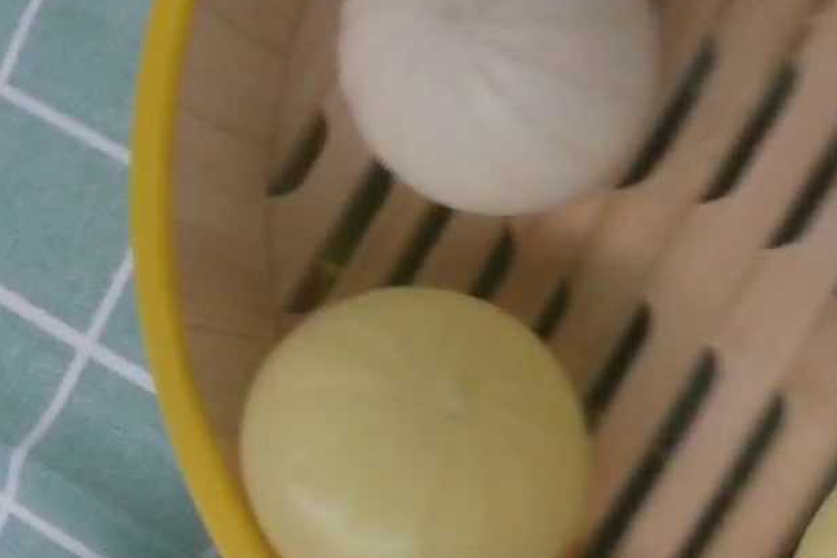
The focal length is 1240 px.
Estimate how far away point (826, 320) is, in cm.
21.1
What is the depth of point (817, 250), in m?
0.212
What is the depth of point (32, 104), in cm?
27.2
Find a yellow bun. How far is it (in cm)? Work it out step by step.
Pixel: (410, 441)
Edges: (241, 458), (588, 458)
Size in pixels = 588 − 241 = 347 px
Actual size ≈ 5.2 cm
Depth = focal length × actual size / size in pixels = 1240 × 5.2 / 347 = 18.6 cm
